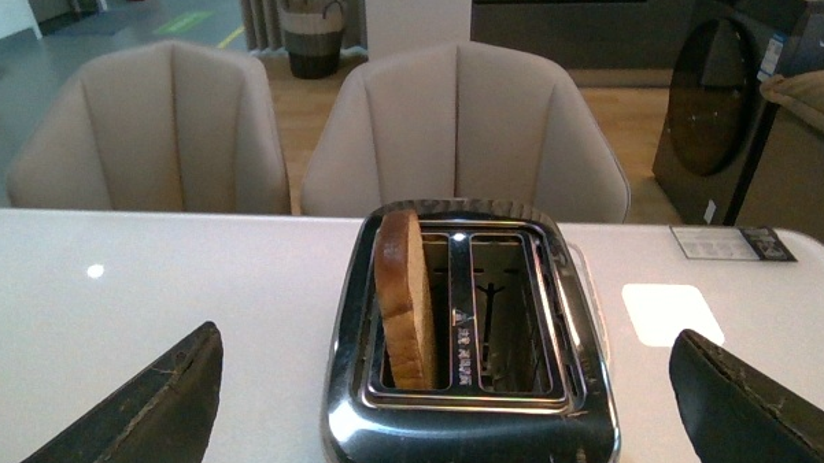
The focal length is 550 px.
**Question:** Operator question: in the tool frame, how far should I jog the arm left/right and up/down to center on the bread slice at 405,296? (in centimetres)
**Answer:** The alignment correction needed for the bread slice at 405,296 in gripper coordinates is 0.6 cm left and 11.4 cm down.

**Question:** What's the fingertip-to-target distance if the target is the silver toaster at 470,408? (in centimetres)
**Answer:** 18.6 cm in a straight line.

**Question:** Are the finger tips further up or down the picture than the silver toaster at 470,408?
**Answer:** The finger tips are further up in the picture.

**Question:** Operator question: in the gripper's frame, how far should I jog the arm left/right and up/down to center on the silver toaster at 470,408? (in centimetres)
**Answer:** It's 2.7 cm right and 14.6 cm down in the gripper's frame.

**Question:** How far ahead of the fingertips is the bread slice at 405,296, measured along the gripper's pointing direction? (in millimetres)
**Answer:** Around 161 mm to go.

